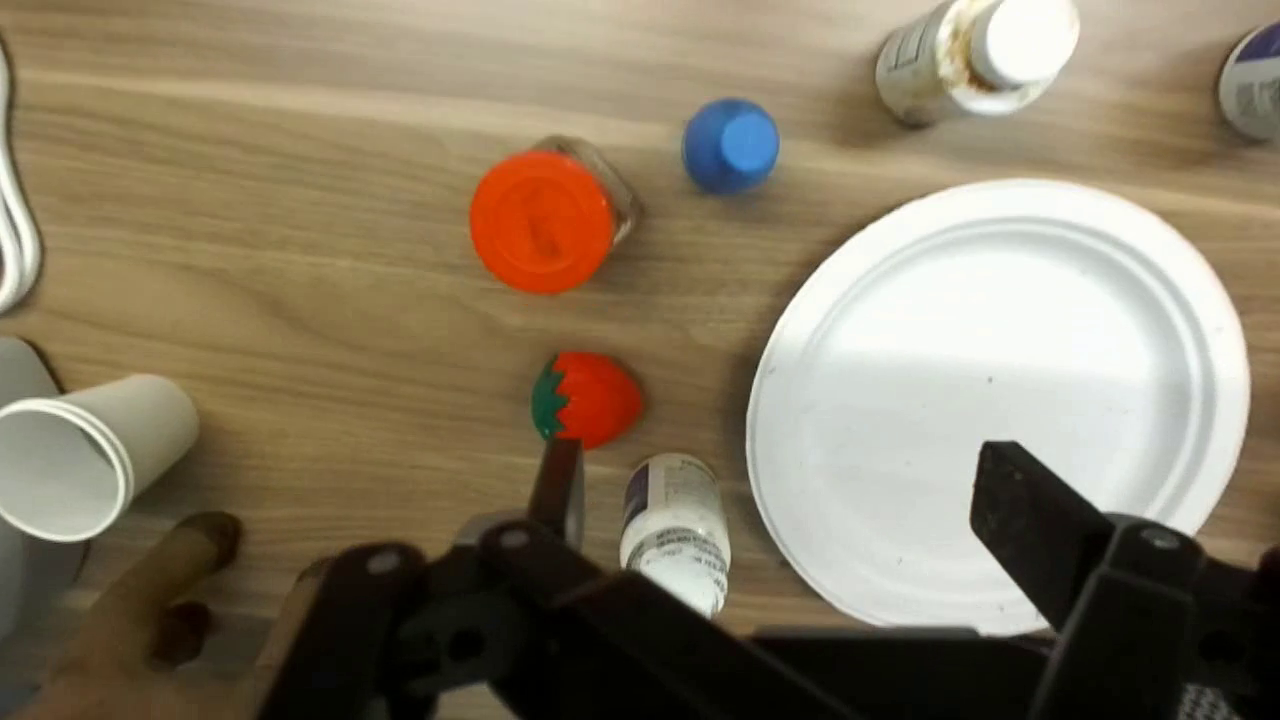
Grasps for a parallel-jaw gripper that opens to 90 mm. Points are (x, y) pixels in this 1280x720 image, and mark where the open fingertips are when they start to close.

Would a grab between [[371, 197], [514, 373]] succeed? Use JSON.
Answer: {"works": false, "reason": "misses"}

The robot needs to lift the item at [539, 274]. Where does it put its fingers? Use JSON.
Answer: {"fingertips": [[509, 126], [599, 302]]}

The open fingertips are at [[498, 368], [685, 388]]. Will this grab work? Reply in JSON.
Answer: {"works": true}

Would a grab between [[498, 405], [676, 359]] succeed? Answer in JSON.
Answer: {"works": true}

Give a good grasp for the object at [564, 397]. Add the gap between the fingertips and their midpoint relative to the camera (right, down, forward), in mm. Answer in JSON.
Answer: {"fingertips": [[503, 391], [678, 385]], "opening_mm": 81, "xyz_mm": [-25, 11, 337]}

